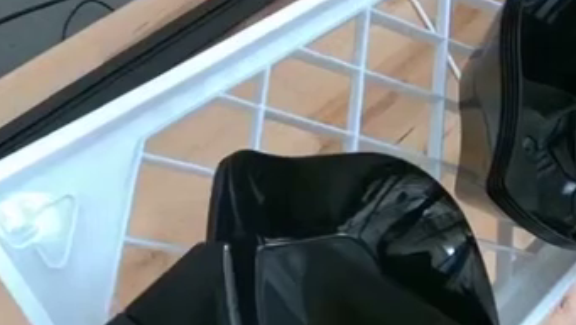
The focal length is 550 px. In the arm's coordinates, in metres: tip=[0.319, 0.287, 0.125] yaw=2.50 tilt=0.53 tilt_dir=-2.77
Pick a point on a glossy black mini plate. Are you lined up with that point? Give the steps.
Glossy black mini plate: pixel (347, 264)
Where the gripper would land: (247, 268)
Gap right in the picture ≈ 0.007 m
Gap up in the picture ≈ 0.002 m
Picture right, in the arm's axes = (cos(yaw), sin(yaw)) = (cos(2.50), sin(2.50)) = (-0.801, 0.598)
Picture up, in the arm's axes = (-sin(yaw), cos(yaw)) = (-0.598, -0.801)
Move = gap right · picture right + gap up · picture up = 0.007 · (-0.801, 0.598) + 0.002 · (-0.598, -0.801) = (-0.007, 0.003) m
Goal = tip + move = (0.319, 0.287) + (-0.007, 0.003) = (0.312, 0.290) m
Distance to move = √((-0.007)² + 0.003²) = 0.008 m
Lined up (within 0.02 m)? 0.008 < 0.02, so yes
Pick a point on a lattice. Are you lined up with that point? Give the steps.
Lattice: pixel (347, 70)
Where the gripper would land: (247, 268)
Gap right in the picture ≈ 0.059 m
Gap up in the picture ≈ 0.064 m
Picture right, in the arm's axes = (cos(yaw), sin(yaw)) = (cos(2.50), sin(2.50)) = (-0.801, 0.598)
Picture up, in the arm's axes = (-sin(yaw), cos(yaw)) = (-0.598, -0.801)
Move = gap right · picture right + gap up · picture up = 0.059 · (-0.801, 0.598) + 0.064 · (-0.598, -0.801) = (-0.086, -0.016) m
Goal = tip + move = (0.319, 0.287) + (-0.086, -0.016) = (0.233, 0.271) m
Distance to move = √((-0.086)² + (-0.016)²) = 0.087 m
Lined up (within 0.02 m)? 0.087 ≥ 0.02, so no
